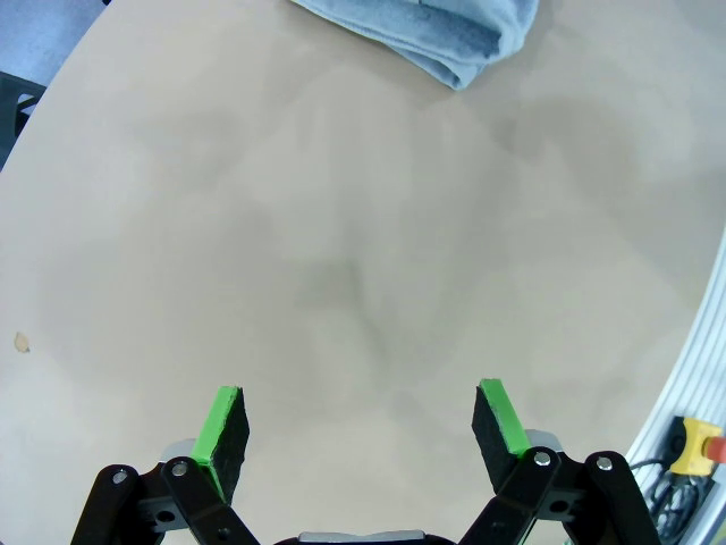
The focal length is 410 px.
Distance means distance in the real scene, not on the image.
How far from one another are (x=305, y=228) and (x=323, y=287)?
40 mm

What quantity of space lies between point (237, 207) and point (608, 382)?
1.034 ft

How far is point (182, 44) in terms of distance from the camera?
0.254 meters

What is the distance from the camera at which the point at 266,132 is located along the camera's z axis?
262 millimetres

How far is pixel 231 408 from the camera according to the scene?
0.402 ft

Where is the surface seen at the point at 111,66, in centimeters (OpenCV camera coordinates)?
(-19.6, -16.7, 25.0)

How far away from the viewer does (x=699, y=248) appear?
0.972 ft

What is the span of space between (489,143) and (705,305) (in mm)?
463

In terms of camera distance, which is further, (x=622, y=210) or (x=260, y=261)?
(x=622, y=210)

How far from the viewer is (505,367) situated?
281 mm

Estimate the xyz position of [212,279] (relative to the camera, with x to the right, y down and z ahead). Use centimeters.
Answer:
(-9.9, 0.0, 26.2)

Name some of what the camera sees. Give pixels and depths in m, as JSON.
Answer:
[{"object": "grey-blue towel", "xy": [454, 34], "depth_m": 0.260}]

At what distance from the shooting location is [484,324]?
0.279 meters

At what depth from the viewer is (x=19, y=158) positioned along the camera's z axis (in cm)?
24.5

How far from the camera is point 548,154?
28.0 centimetres

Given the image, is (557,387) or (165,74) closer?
(165,74)

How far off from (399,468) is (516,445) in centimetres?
20.0
